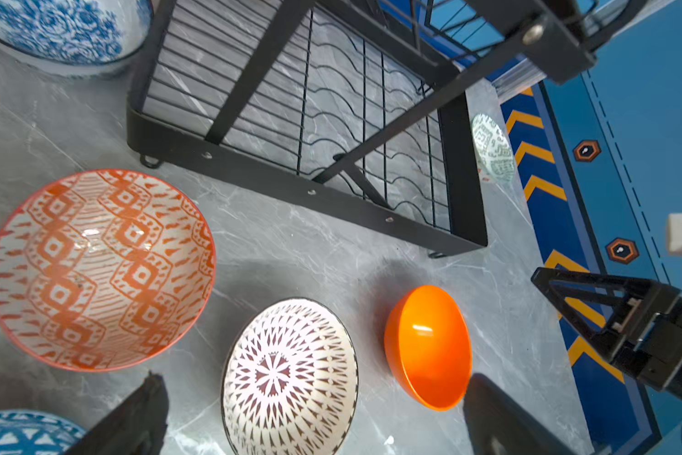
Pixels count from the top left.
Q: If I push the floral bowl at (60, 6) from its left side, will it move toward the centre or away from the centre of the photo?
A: toward the centre
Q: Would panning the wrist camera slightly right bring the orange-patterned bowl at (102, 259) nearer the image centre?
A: no
